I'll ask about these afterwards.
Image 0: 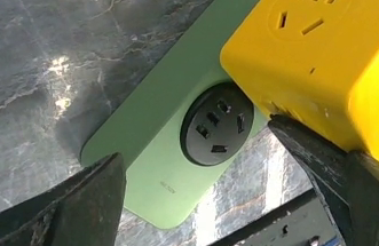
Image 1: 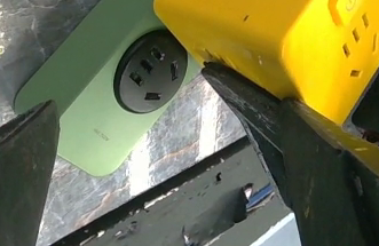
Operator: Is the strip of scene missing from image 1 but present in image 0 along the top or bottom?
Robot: top
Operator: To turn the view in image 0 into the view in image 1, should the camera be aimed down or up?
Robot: down
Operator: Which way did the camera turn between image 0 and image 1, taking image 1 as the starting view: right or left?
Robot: left
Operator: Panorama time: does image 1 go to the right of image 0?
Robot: yes
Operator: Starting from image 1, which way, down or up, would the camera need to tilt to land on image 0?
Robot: up
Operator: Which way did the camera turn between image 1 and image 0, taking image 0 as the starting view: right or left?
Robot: right
